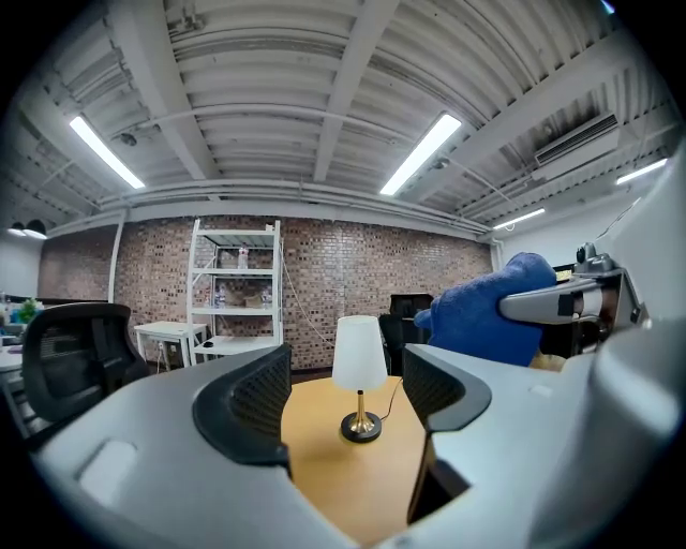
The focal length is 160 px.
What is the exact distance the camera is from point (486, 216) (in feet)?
10.101

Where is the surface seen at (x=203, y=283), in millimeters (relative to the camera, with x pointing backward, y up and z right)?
(-1795, -182, -1941)

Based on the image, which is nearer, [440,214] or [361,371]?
[361,371]

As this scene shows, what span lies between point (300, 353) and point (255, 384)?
7.717 feet

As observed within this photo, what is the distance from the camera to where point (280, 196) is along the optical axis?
6.689 ft

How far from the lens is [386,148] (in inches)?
65.42

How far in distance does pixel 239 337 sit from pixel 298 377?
3.148 ft

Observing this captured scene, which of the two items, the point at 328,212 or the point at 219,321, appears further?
the point at 328,212

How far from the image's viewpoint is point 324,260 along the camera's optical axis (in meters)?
2.391

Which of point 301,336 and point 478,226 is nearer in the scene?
point 301,336

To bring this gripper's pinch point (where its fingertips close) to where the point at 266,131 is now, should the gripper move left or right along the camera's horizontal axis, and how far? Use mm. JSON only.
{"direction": "left", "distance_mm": 876}

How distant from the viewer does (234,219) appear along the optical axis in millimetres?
2058

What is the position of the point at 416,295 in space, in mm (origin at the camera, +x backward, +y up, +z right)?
(-989, -162, 459)

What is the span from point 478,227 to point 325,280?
3984 mm

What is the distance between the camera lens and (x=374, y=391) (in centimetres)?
60.6

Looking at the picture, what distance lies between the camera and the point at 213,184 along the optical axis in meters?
1.554

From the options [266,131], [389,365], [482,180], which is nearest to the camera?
[389,365]

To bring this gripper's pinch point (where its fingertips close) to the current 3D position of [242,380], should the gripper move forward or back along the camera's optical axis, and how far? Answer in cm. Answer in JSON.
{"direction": "back", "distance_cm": 4.7}

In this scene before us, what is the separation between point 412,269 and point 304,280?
192.9cm

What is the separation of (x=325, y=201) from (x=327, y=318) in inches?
67.44

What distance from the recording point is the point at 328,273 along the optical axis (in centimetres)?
237.9

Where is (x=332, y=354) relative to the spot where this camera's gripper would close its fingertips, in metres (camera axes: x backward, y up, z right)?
(-2.095, -1.177, -0.189)

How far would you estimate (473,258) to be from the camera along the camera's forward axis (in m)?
3.627

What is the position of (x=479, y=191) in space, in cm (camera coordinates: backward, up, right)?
(-232.4, 147.2, 250.2)

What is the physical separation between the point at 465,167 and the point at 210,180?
315.7cm

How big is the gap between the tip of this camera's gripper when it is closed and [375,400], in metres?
0.654

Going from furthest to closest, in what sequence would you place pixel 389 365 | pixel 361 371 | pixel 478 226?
pixel 478 226
pixel 389 365
pixel 361 371
